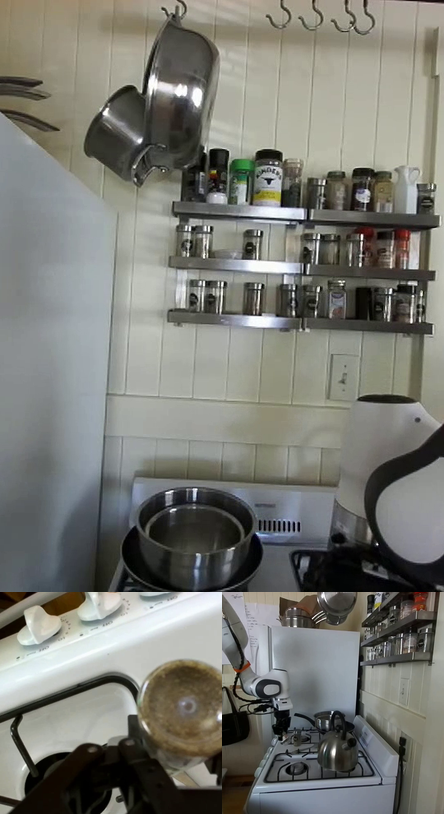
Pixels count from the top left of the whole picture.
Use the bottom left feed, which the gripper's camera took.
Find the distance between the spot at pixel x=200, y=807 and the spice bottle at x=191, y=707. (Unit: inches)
Approximately 1.6 in
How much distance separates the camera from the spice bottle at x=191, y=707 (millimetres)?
Approximately 106 mm
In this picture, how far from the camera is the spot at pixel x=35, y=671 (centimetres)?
Approximately 23.5 cm
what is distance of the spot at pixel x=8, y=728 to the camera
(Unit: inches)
Approximately 10.1 in
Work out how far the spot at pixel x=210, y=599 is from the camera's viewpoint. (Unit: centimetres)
Approximately 22.6 cm
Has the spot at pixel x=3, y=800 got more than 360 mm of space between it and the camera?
No
